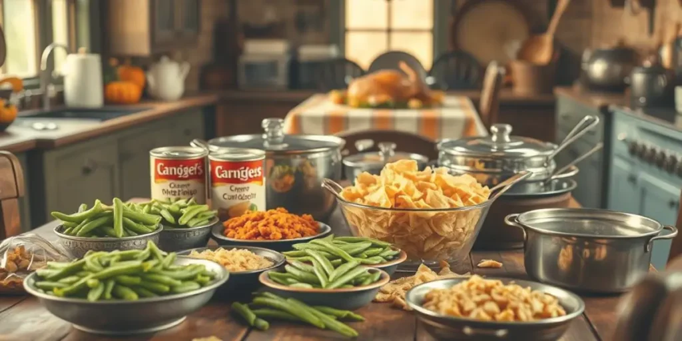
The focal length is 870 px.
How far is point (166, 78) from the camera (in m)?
5.301
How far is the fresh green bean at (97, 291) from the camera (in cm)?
108.2
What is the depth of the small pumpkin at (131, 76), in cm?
512.5
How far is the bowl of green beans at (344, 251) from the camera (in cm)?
133.8
